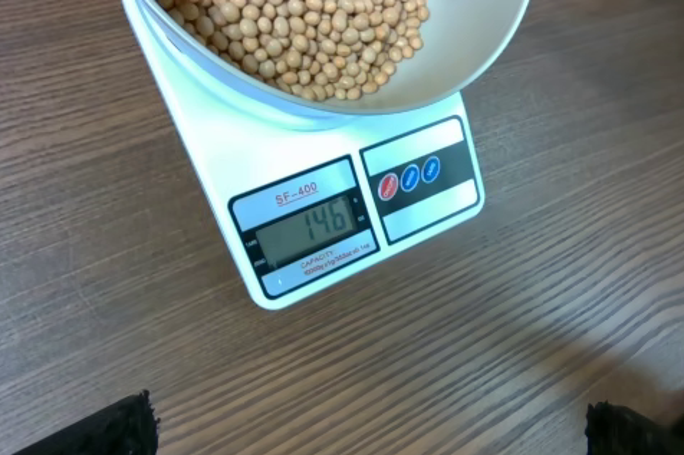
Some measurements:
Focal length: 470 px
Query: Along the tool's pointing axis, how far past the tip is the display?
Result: About 15cm.
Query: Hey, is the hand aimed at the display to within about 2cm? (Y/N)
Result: N
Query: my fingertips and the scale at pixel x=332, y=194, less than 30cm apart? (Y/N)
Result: Y
